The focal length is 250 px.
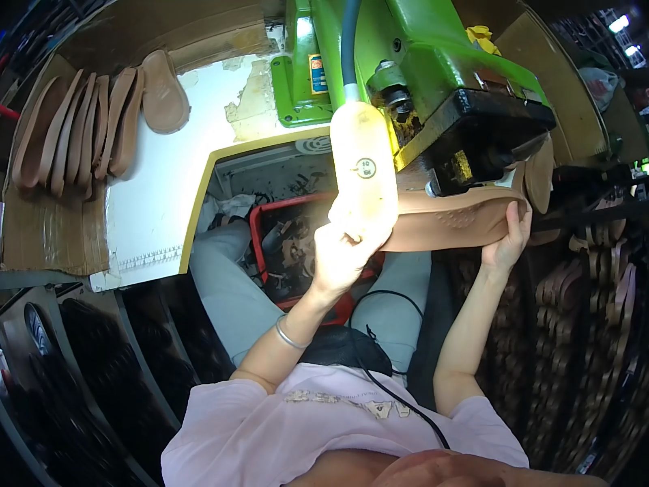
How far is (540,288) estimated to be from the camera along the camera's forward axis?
0.595 meters

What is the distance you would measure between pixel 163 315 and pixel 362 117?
832 mm

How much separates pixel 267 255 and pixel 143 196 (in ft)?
1.921

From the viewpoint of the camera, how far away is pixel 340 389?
1.056 ft

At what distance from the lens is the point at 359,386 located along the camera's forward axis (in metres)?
0.324

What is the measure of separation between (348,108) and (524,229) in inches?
13.94

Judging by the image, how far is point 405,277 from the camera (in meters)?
0.606

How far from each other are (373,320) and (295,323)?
0.275m

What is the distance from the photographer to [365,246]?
28.7 cm

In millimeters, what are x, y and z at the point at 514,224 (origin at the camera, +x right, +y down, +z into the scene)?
(277, -27, 287)

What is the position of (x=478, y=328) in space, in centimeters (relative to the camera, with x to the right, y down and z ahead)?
(25.9, 14.5, 34.6)

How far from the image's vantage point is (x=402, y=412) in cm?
25.5

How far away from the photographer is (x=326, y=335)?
1.530 ft

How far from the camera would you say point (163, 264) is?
383 millimetres

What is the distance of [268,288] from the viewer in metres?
0.996

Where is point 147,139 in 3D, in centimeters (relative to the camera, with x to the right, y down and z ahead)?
(-36.9, -21.5, 38.8)
